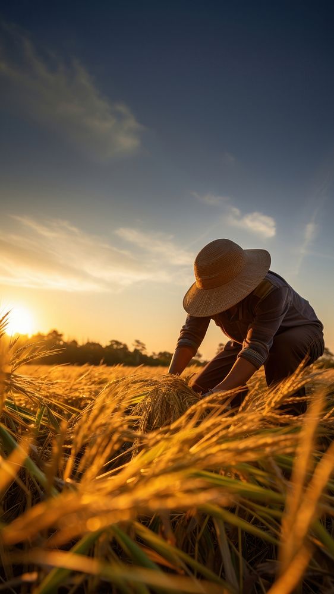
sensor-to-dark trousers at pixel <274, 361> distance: 2.03 m
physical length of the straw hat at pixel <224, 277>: 0.47 m
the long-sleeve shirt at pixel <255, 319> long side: 0.67 m
